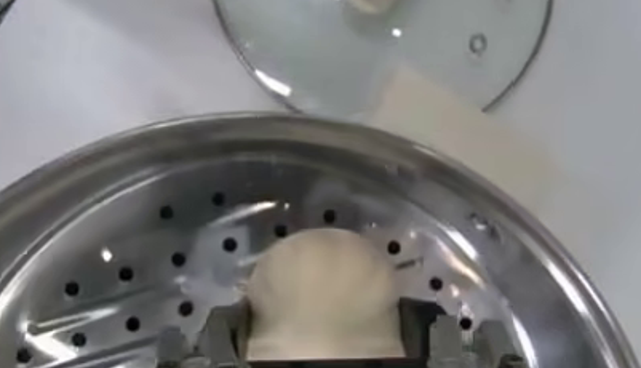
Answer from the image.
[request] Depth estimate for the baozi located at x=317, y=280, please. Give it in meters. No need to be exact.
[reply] The camera is 0.23 meters from the baozi located at x=317, y=280.
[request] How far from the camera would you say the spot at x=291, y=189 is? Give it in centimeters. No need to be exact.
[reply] The spot at x=291, y=189 sits about 27 centimeters away.
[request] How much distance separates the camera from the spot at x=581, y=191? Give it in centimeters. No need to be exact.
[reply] Maybe 43 centimeters.
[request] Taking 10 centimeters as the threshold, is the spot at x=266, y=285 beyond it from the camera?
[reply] yes
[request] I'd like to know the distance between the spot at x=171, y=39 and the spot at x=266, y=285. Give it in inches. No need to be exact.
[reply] About 10 inches apart.
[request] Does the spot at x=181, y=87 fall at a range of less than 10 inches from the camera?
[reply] no
